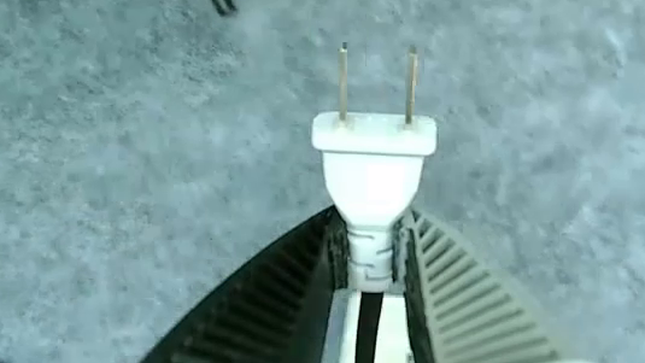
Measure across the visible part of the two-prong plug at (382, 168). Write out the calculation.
True size ≈ 2.0 cm
Opposite edges: (323, 168), (421, 168)
Size in pixels = 421 − 323 = 98 px
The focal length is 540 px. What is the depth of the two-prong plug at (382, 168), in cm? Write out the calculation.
Distance from the camera = focal length × true size ÷ size in pixels = 540 × 2.0 ÷ 98 = 11.0 cm
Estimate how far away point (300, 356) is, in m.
0.090
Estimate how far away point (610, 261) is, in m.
0.176
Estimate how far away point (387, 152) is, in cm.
10.9
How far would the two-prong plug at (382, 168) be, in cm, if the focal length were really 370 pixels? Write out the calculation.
Distance from the camera = focal length × true size ÷ size in pixels = 370 × 2.0 ÷ 98 = 7.6 cm
